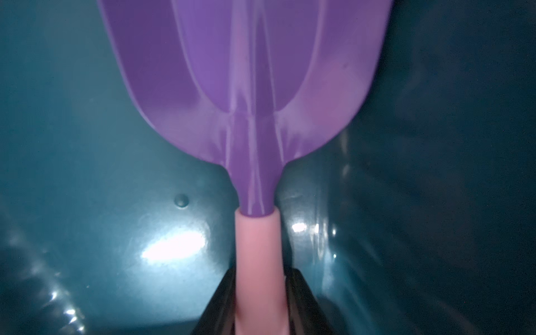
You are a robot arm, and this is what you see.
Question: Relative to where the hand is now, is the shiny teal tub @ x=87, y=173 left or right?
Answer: Left

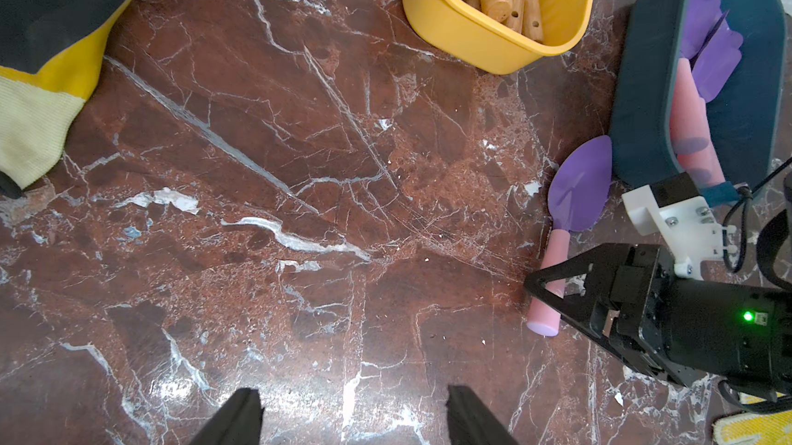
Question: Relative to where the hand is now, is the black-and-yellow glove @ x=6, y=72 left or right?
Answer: Left

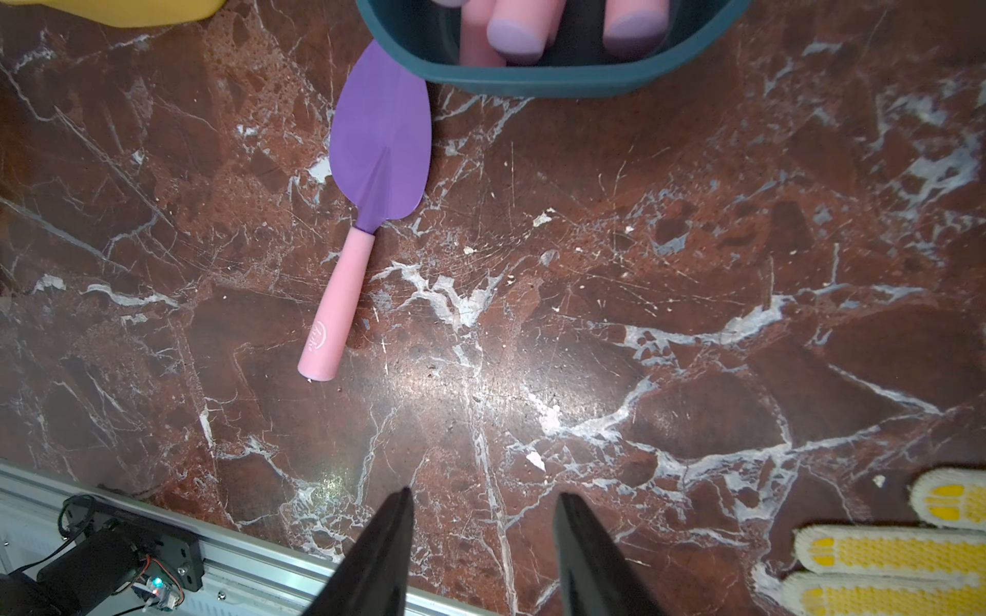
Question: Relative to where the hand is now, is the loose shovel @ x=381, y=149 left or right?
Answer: Left

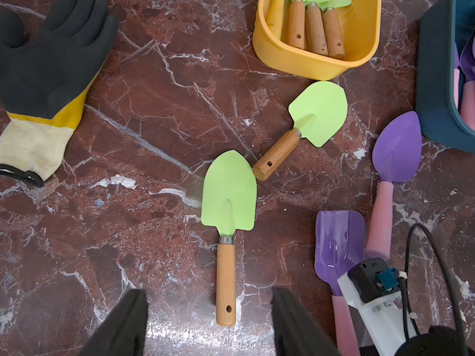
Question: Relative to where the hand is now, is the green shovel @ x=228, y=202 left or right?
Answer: Right

